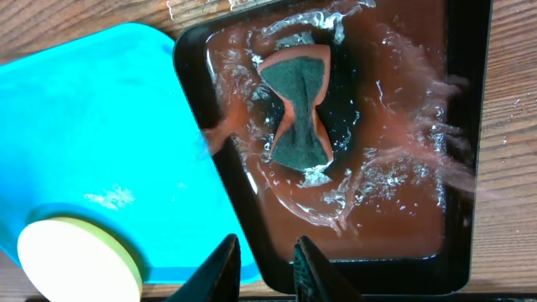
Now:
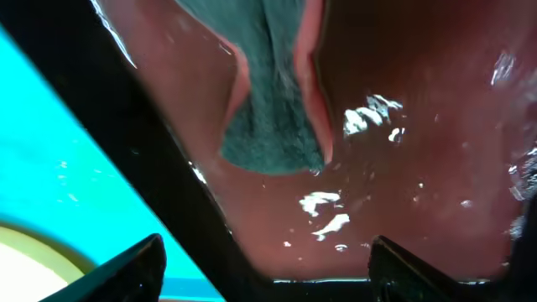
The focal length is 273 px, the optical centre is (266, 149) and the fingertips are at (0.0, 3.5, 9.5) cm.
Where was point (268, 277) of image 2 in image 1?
[282, 259]
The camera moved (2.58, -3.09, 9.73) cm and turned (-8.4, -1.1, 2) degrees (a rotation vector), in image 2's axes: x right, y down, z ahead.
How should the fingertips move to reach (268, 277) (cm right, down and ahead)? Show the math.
In image 1: (282, 259)
Lens distortion: small
With the camera's turn undone = (282, 259) rotated by (8.4, 1.1, -2) degrees = (289, 214)
Parallax in y = 214 - 277 = -63 px
Pixels from centre = 214 - 149 = 65 px
Depth = (focal length * move down - pixels from centre * move ahead) / parallax = (273 * (-3.09) - 65 * 9.73) / (-63) = (-843.57 - 632.45) / (-63) = -1476.02 / (-63) = 23.4 cm
Right of the camera = (x - centre x) * depth / focal length = (268 - 266) * 23.4 / 273 = 0.2 cm
Down from the camera = (y - centre y) * depth / focal length = (277 - 149) * 23.4 / 273 = 11.0 cm
Offset = (right, down, depth) - fingertips = (0.2, 11.0, 23.4) - (0.0, 3.5, 9.5) = (0.2, 7.5, 13.9) cm
Is that point where the fingertips would close? no
